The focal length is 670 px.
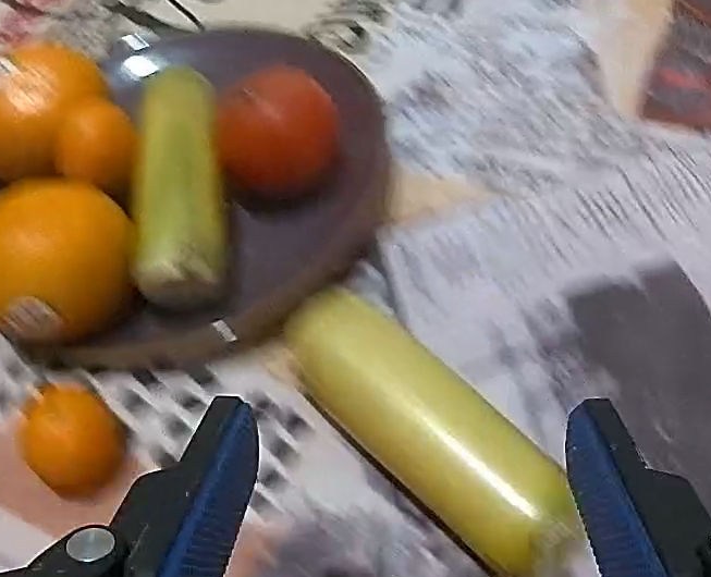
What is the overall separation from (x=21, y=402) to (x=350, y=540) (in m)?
0.125

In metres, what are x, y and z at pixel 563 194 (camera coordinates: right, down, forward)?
(0.086, -0.039, 0.268)

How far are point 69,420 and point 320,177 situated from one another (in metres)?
0.133

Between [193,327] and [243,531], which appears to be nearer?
[243,531]

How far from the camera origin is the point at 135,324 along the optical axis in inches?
8.92

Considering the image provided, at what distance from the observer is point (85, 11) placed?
0.410 m

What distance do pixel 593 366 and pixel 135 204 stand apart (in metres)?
0.171

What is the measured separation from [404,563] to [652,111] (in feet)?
0.822

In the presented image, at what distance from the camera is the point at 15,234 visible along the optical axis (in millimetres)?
203

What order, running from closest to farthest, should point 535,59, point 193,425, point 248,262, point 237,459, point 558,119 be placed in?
point 237,459 < point 193,425 < point 248,262 < point 558,119 < point 535,59

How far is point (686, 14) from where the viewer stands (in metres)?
0.355

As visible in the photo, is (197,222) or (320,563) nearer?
(320,563)

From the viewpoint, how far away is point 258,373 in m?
0.229

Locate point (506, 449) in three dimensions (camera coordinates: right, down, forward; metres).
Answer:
(0.041, 0.045, 0.179)

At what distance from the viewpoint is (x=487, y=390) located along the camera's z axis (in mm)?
220

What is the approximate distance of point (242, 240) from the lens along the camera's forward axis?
25.9 centimetres

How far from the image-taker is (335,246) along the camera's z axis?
23.4 cm

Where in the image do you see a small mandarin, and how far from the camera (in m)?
(71, 440), 0.189 m
